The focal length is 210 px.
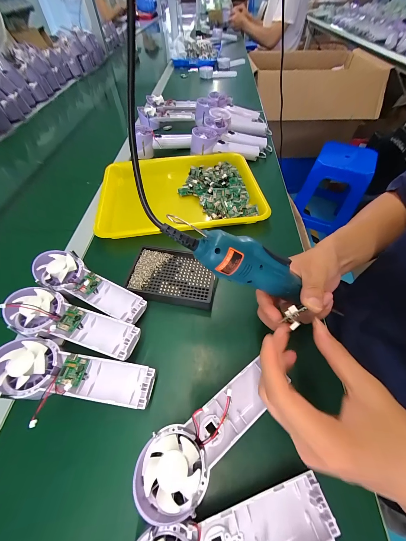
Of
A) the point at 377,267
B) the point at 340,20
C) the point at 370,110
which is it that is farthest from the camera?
the point at 340,20

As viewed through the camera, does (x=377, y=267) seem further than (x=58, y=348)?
Yes

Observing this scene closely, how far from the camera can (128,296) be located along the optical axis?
0.30 meters

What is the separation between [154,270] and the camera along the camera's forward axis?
34.2 cm

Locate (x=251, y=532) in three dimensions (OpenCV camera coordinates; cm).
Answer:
(4.2, 22.6, 18.0)

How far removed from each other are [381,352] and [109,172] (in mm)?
608

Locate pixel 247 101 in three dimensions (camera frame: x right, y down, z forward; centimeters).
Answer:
(24.3, -92.0, 113.5)

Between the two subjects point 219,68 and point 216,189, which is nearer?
point 216,189

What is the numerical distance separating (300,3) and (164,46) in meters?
1.07

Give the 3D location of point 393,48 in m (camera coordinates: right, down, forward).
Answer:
(1.056, -1.231, 1.160)

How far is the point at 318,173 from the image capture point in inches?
41.24

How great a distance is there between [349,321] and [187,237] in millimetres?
318

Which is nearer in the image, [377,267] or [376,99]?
[377,267]

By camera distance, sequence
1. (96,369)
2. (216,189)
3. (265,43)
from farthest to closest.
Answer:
(265,43) > (216,189) > (96,369)

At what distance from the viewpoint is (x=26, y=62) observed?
74.8 cm

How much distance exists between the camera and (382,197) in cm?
34.1

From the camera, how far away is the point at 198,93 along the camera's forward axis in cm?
99.9

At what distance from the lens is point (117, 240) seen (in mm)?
399

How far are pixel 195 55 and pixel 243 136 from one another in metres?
0.85

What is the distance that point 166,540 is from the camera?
0.17 m

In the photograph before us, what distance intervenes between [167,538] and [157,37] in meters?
2.56

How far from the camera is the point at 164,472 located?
0.18m

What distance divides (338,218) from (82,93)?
142.2cm
